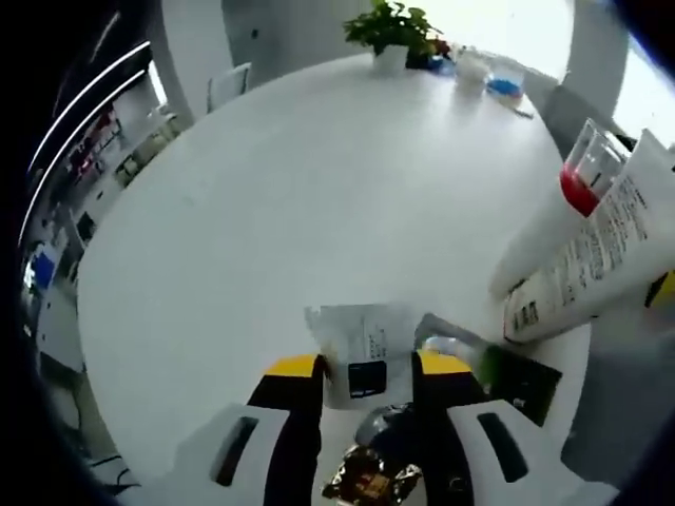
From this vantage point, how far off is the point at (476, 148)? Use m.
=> 0.302 metres
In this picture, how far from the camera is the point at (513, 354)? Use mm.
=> 143 millimetres
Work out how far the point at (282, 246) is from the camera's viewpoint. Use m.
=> 0.220 metres
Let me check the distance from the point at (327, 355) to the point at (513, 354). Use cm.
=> 15.2 centimetres
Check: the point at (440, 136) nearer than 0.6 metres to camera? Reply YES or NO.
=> YES
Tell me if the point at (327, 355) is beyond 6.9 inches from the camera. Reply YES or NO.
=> NO
